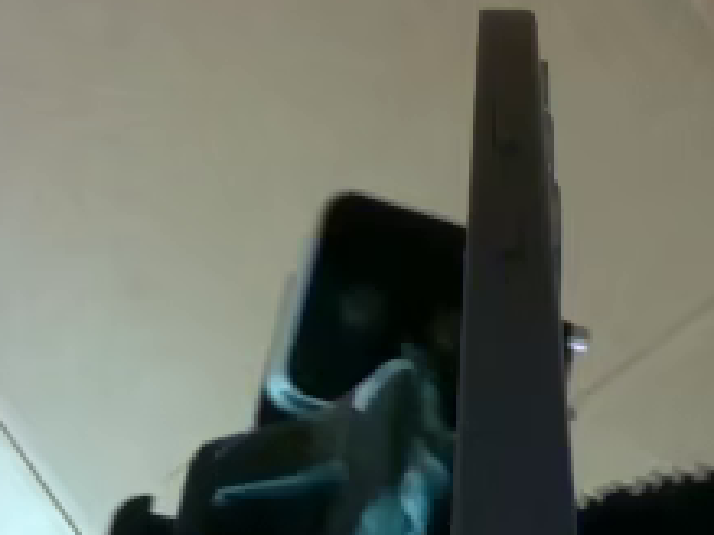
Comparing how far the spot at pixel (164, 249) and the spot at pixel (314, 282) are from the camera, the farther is the spot at pixel (164, 249).
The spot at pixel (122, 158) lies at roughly 94.4 centimeters from the camera.
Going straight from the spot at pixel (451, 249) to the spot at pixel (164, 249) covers 75.1 centimeters.
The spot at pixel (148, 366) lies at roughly 94.5 centimeters from the camera.
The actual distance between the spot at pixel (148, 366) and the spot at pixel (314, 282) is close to 76.5 centimeters.
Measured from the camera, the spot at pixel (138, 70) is 93.6 centimeters away.
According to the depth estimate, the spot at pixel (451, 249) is 20.7 centimeters from the camera.
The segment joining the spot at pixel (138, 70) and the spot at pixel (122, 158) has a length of 7.4 centimeters.
